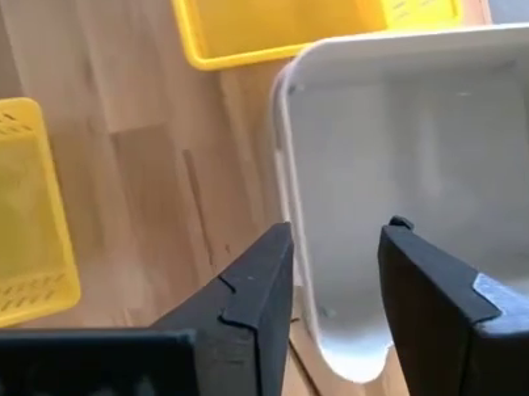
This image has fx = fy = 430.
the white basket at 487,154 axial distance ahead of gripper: 7.9 inches
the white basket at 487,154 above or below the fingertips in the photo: above
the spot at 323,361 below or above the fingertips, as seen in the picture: below
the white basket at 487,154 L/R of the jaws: right
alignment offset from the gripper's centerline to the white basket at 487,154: 5.1 inches to the right, 1.8 inches down
